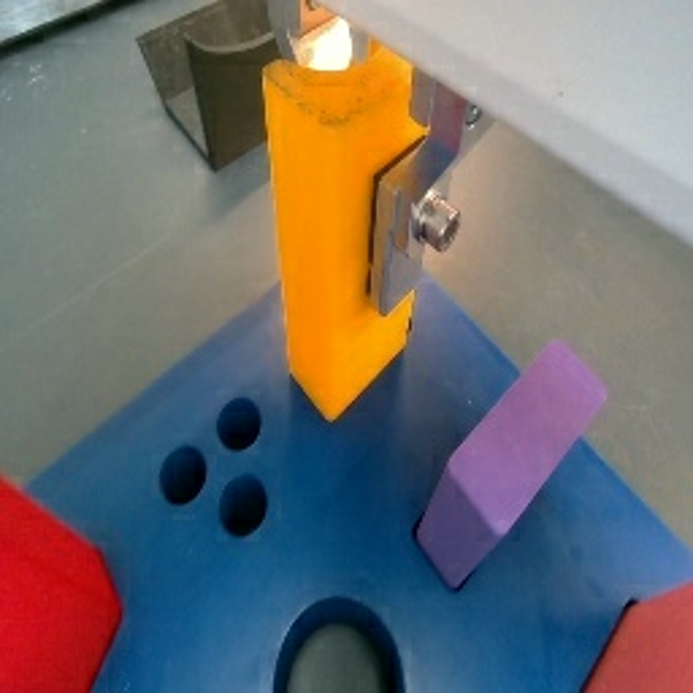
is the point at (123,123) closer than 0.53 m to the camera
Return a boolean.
true
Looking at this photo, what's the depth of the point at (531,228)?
0.302 m
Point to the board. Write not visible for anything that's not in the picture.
(299,542)
